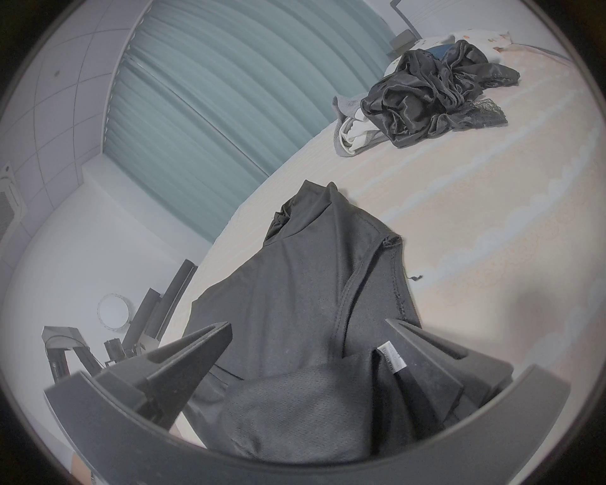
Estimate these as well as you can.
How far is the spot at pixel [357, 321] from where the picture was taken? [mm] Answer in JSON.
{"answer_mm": 110}
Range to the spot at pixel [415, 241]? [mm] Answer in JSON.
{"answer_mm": 115}
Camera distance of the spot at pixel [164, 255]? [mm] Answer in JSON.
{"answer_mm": 1900}
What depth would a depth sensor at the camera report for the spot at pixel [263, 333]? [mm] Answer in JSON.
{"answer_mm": 167}
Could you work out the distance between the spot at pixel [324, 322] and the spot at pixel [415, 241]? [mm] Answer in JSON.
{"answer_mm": 99}
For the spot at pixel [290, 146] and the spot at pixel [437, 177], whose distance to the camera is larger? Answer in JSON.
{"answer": "spot at pixel [290, 146]"}
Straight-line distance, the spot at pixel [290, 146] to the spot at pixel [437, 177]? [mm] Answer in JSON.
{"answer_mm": 1521}
